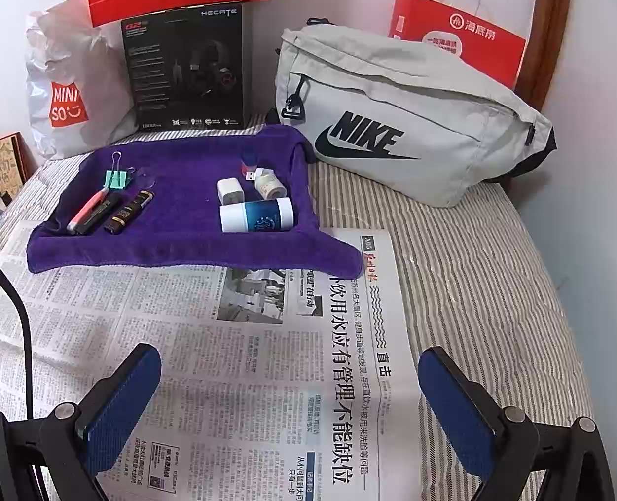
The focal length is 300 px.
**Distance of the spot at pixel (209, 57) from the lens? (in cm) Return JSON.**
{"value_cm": 39.7}

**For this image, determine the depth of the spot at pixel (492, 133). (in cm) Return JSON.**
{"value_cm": 30.8}

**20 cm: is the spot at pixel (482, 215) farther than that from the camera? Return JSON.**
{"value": true}

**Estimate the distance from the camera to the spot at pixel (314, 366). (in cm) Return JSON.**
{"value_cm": 23.9}

